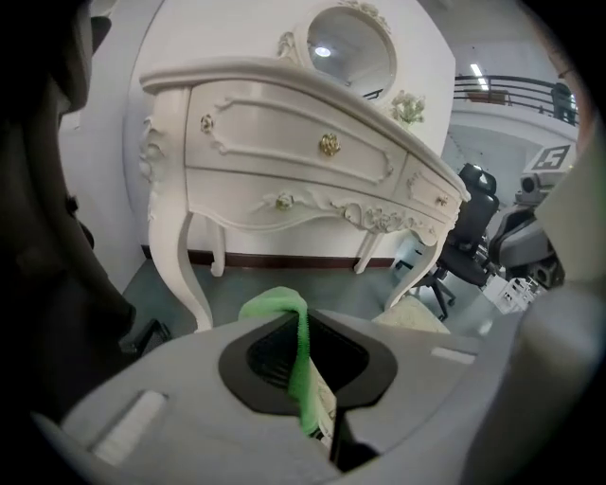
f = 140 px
i need the depth for the surface at x=266, y=168
Tell me briefly.
Close to 18.2 centimeters.
What is the depth value of the white carved dressing table located at x=283, y=142? Tell me briefly.
Its depth is about 16.9 centimeters.
the depth at the surface at x=218, y=310? Tell me briefly.
I'd estimate 57.6 centimeters.
Estimate, in the real 3D scene, the distance from the white carved dressing table located at x=283, y=142 to the cloth located at x=276, y=306. Tell me briefly.
Around 19.5 centimeters.
How far does the seat located at x=417, y=320 lie from the point of view of this shot? Tell me briefly.
Maybe 24.4 centimeters.
distance from camera to the cloth located at x=276, y=306? Tell me briefly.
Depth: 10.8 centimeters.
Depth of the surface at x=394, y=211 from the viewer? Tell me briefly.
About 32.1 centimeters from the camera.
